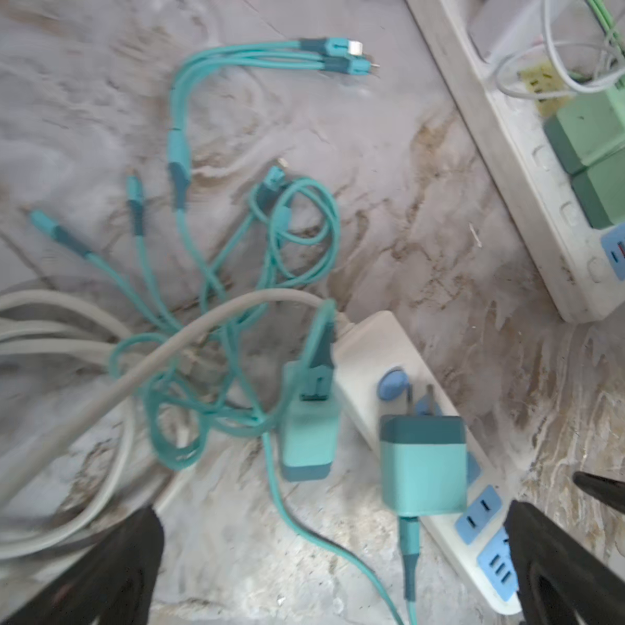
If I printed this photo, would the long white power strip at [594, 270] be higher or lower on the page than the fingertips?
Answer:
higher
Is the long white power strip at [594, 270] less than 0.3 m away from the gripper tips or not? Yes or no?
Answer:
yes
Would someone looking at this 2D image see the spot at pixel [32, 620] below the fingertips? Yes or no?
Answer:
yes
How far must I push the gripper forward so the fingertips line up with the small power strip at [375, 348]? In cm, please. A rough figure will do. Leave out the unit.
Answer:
11
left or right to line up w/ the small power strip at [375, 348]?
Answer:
right
